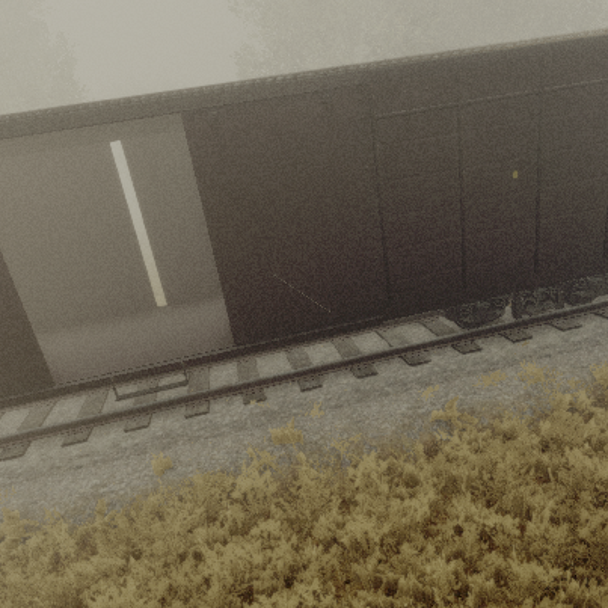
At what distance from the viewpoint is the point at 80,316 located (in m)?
10.4

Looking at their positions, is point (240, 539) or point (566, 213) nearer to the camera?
point (240, 539)

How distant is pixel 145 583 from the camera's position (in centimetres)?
545

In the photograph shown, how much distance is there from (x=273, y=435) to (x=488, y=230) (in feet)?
15.7

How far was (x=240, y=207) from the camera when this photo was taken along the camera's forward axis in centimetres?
713

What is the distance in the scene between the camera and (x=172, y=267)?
10.5 metres

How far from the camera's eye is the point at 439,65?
281 inches

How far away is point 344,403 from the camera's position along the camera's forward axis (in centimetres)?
814

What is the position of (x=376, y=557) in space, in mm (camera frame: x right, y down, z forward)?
(822, 2885, 5186)

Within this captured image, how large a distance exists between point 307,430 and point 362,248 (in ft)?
9.89

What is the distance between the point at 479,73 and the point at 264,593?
752 cm

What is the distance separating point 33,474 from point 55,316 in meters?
3.78

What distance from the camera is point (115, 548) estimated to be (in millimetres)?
5865

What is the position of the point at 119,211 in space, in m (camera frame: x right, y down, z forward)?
(-3.70, -1.79, 10.04)

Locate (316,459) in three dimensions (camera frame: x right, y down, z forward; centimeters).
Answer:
(18, 236, 705)

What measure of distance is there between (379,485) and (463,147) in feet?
16.9

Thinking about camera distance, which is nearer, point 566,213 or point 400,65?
point 400,65

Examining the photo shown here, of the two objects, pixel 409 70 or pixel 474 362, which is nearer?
pixel 409 70

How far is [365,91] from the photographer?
708 cm

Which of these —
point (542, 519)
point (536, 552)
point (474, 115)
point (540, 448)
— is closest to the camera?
point (536, 552)

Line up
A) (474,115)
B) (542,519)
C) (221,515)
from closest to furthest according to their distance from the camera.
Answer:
1. (542,519)
2. (221,515)
3. (474,115)

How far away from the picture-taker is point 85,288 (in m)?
10.3

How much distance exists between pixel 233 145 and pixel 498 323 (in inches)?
238
